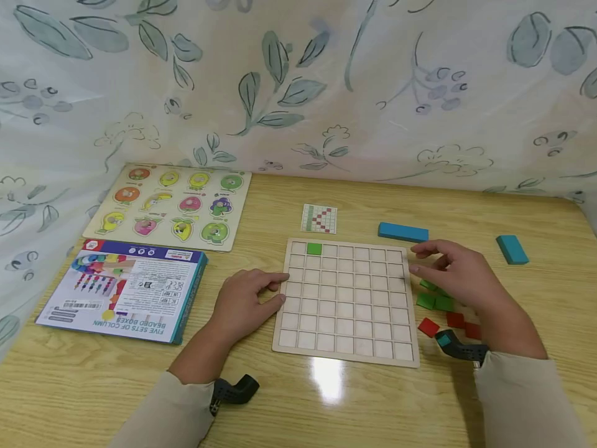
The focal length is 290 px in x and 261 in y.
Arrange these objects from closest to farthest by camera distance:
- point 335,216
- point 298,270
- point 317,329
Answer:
point 317,329 → point 298,270 → point 335,216

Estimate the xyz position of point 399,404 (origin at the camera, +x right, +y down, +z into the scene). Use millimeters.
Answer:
(142, 283, 418)

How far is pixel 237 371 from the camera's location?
43.7 centimetres

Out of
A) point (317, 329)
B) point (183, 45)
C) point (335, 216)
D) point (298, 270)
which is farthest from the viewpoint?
point (335, 216)

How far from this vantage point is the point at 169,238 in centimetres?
55.5

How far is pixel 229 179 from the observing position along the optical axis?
0.644 metres

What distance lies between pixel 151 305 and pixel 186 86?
37.7 cm

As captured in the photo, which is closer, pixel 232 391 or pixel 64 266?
pixel 232 391

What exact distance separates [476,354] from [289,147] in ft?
1.510

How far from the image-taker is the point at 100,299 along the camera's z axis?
1.491 feet

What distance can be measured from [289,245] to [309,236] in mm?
45

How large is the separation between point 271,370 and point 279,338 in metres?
0.050

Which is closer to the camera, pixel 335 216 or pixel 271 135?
pixel 271 135

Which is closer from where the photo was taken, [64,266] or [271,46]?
[271,46]

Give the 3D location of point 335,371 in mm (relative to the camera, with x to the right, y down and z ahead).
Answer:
(54, 244, 437)

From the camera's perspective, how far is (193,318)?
48.3 cm

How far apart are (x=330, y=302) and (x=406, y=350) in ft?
0.447

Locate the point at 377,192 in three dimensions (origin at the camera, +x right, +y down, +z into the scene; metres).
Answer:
(0.172, -0.075, 0.642)

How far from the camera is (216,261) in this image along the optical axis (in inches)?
21.14

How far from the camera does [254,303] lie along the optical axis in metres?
0.432

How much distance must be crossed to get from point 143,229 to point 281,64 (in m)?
0.414

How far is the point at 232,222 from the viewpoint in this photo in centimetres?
58.1

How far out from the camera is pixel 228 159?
60.9cm
